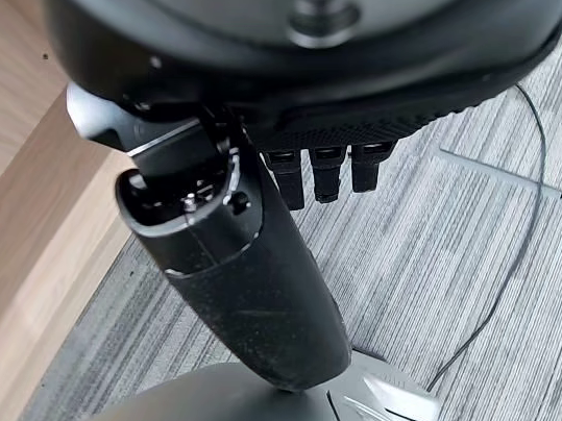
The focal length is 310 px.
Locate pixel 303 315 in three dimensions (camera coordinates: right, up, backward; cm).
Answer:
(0.6, -3.0, -8.6)

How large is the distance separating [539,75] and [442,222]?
0.377m

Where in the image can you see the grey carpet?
[498,244]

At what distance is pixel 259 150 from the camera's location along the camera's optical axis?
2.67 inches

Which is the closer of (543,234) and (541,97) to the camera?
(543,234)

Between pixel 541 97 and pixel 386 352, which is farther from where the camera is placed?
pixel 541 97

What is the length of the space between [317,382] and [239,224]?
83 mm

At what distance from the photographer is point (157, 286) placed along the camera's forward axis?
660 millimetres

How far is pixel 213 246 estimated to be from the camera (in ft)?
0.203

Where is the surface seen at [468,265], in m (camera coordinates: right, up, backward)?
(0.330, -0.097, -0.539)

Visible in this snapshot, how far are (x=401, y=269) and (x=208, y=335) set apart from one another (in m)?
0.392

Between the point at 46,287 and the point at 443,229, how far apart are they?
0.775 metres

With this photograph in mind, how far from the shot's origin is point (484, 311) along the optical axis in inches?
19.97

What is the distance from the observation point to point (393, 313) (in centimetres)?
53.8

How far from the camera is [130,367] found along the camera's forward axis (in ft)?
2.006

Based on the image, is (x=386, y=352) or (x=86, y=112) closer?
(x=86, y=112)

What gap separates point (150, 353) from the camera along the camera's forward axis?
0.613m

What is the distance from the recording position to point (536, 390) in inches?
17.82
